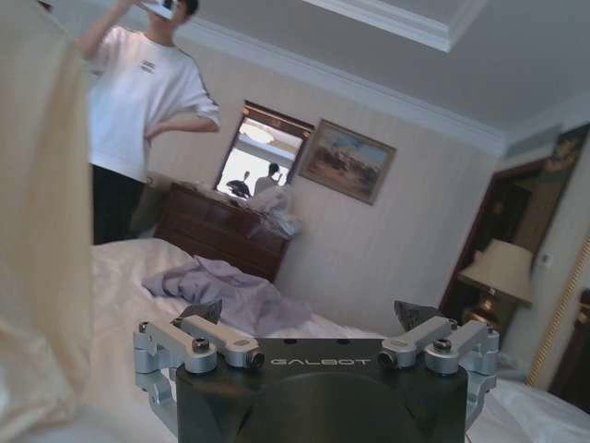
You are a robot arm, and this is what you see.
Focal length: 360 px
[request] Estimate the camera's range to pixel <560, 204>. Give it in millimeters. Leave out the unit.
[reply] 2302
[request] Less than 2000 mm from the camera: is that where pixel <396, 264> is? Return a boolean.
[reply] false
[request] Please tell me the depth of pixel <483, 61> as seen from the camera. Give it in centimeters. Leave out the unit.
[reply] 251.8
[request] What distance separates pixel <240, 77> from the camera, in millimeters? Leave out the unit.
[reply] 3642
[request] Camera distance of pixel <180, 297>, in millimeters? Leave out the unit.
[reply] 1104
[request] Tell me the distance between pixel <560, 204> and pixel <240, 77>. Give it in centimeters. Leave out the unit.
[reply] 294.1
